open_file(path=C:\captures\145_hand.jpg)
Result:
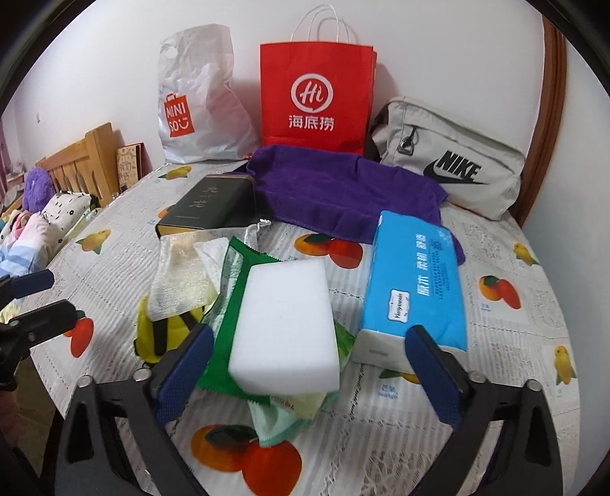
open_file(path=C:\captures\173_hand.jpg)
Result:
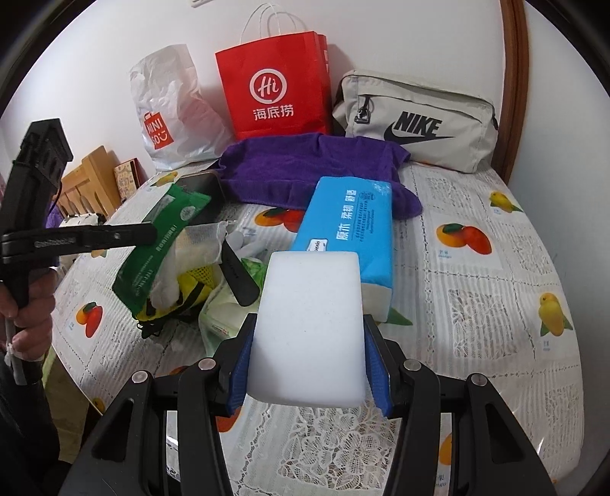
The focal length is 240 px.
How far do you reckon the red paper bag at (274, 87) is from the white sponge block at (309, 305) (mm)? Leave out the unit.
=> 495
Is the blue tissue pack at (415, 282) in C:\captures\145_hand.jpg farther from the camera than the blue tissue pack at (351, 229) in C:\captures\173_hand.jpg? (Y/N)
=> N.
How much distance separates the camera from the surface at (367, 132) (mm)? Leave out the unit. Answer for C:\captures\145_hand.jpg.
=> 438
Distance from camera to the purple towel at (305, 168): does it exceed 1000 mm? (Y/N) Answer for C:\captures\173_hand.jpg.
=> N.
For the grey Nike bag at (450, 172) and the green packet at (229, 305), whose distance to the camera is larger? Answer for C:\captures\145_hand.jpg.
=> grey Nike bag
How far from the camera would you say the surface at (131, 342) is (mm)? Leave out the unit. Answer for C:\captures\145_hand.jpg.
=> 173
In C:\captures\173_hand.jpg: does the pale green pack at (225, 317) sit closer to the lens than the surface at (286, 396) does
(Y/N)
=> N.
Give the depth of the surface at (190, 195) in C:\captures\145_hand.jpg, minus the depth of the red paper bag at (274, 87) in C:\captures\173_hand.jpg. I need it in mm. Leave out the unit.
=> -151
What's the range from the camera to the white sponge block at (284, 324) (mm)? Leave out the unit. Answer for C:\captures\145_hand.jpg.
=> 111
